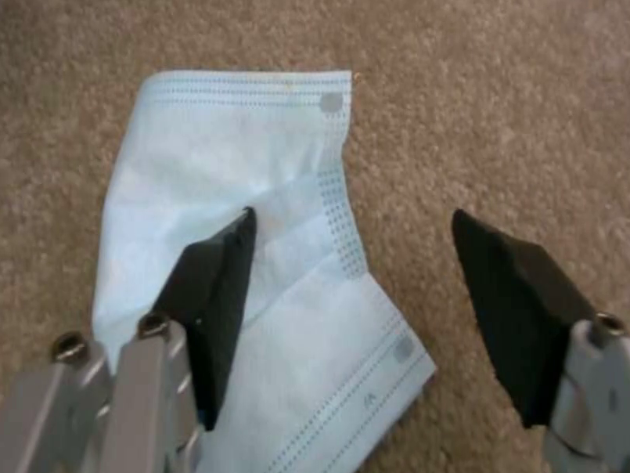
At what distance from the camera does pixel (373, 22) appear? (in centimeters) 21.5
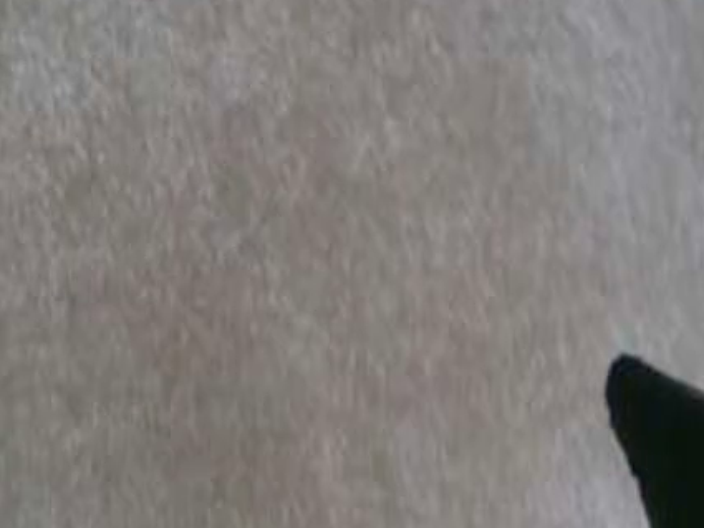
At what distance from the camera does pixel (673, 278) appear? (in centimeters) 50.7
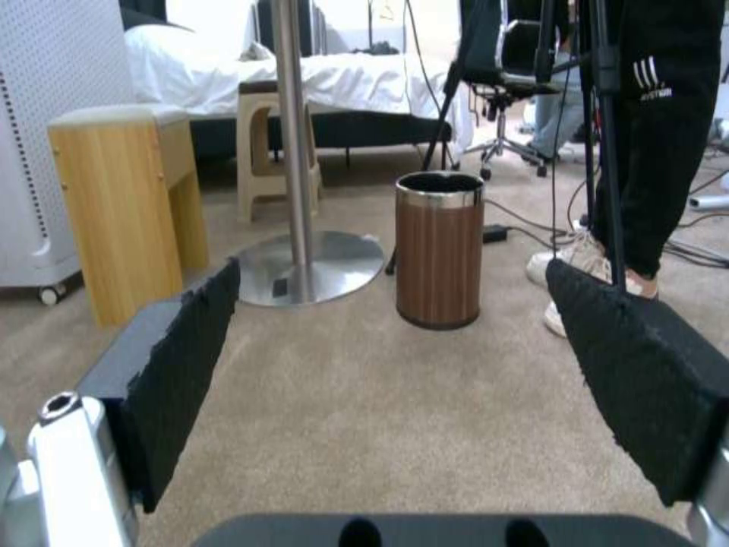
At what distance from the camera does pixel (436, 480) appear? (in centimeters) 57.4
